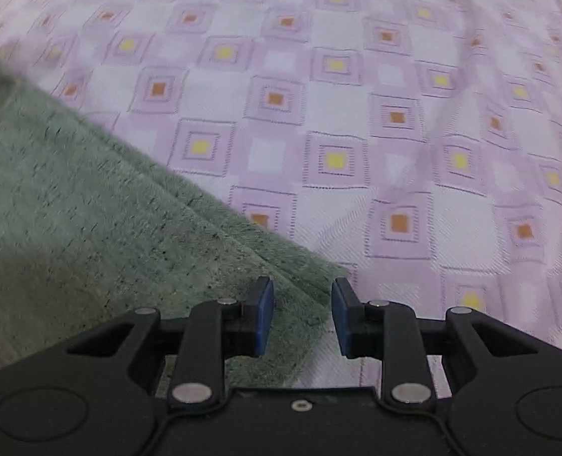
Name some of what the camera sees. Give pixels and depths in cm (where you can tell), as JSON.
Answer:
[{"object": "purple checked bedspread", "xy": [394, 91], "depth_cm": 22.4}, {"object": "grey pants", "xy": [59, 211]}]

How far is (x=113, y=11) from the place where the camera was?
0.25 metres

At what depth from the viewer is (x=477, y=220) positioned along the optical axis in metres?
0.19

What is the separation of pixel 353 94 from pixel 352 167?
56 millimetres

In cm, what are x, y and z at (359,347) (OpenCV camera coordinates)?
(2.0, 3.2, 9.3)

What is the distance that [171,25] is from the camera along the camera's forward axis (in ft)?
0.79

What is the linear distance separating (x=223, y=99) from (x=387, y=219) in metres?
0.12

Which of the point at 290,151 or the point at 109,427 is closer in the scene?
the point at 109,427

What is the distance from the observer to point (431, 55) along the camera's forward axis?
242 mm

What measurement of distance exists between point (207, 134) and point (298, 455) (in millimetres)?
184

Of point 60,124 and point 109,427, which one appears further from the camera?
point 60,124

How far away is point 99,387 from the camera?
57 millimetres

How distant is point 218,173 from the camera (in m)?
0.19

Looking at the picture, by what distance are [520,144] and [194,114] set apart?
215 millimetres

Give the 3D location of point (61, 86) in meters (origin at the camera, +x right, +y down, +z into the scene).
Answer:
(-0.155, -0.096, 0.215)

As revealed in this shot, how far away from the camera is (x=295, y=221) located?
185mm

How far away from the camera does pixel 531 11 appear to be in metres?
0.29

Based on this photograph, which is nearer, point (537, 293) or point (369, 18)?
point (537, 293)
